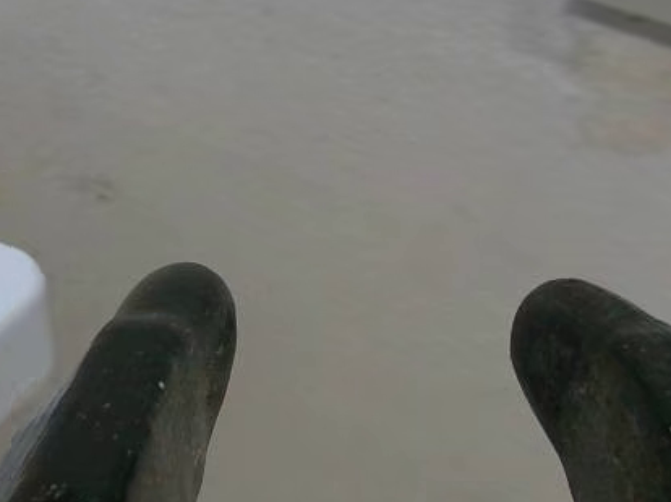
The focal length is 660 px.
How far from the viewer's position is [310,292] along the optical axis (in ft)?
1.205

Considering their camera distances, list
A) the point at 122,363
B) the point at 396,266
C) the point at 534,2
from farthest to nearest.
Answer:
the point at 396,266
the point at 534,2
the point at 122,363

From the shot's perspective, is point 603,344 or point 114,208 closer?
point 603,344

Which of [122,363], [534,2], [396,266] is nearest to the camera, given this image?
[122,363]

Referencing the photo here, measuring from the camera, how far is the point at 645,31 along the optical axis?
26.8 centimetres

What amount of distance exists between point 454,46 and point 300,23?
70 mm

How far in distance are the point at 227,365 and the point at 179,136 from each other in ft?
0.852

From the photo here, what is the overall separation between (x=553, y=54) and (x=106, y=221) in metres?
0.253

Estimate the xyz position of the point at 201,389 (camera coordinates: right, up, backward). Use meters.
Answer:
(-0.017, -0.017, -0.082)

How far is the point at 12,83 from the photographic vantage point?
345 millimetres

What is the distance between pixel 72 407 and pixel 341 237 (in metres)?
0.285

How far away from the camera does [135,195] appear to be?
1.188 feet

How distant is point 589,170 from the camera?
11.88 inches

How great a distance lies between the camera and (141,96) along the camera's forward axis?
1.090 feet

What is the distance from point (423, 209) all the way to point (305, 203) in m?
0.061

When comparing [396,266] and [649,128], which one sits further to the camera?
[396,266]

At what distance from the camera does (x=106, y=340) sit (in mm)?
73

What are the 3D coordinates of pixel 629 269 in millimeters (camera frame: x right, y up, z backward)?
(143, -9, -321)

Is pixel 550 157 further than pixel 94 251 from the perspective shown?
No

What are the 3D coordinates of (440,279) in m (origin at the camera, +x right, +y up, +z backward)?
(0.055, -0.014, -0.346)

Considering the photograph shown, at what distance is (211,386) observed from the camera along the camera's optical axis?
0.289 ft

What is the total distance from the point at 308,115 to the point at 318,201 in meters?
0.046

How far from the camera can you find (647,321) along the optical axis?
0.080 m
